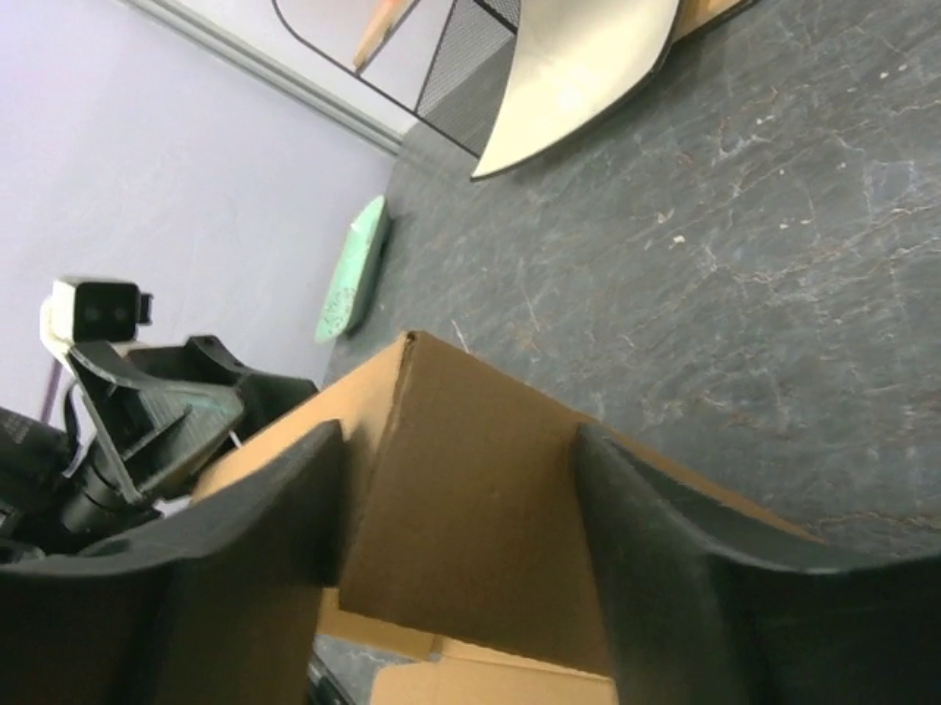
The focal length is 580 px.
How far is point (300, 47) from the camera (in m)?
0.828
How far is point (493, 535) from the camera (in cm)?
12.8
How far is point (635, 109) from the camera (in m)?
0.415
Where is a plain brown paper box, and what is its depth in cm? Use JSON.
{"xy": [465, 542], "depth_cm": 12.5}
